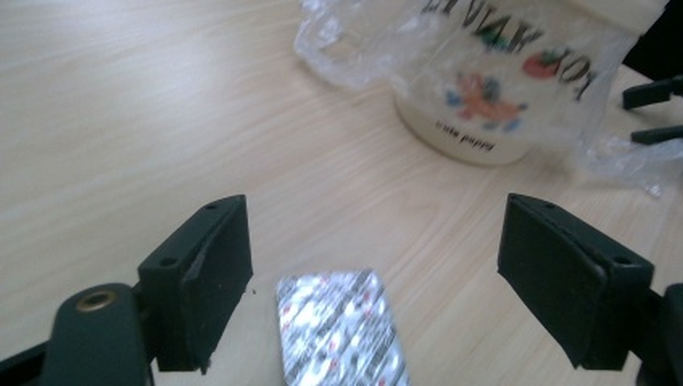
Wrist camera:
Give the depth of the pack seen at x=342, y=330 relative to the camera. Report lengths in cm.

Around 17.2 cm.

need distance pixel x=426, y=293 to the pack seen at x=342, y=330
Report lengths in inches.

Around 2.3 in.

